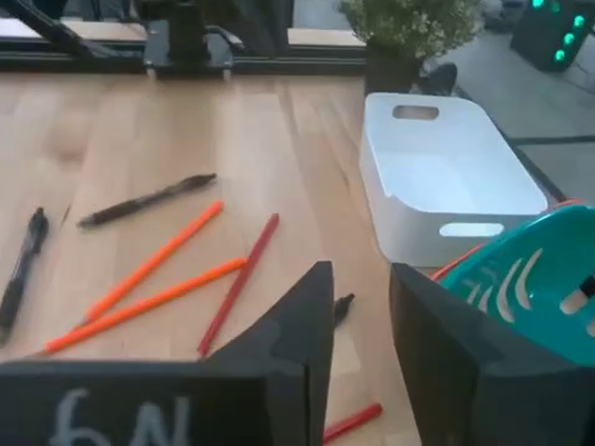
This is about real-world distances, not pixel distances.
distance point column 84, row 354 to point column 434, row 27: 0.478 m
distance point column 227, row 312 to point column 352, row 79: 0.458 m
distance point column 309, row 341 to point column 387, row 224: 0.309 m
